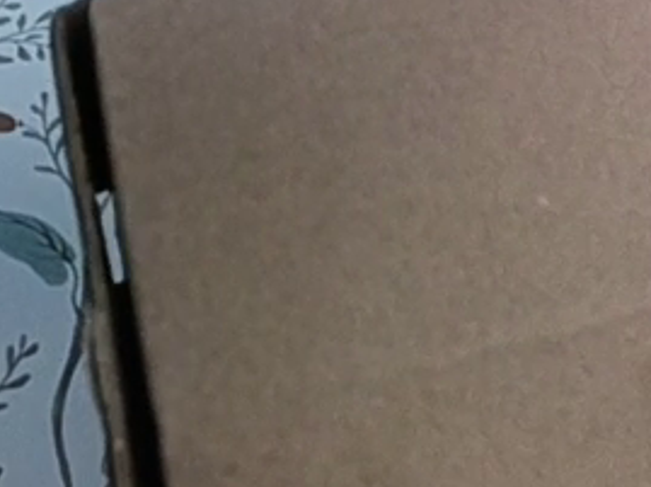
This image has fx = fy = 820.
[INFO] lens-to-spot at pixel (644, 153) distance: 0.067m
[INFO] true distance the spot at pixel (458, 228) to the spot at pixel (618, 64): 0.025m
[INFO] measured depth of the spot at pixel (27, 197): 0.178m
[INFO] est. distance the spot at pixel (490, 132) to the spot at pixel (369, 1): 0.016m
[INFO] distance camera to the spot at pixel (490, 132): 0.064m
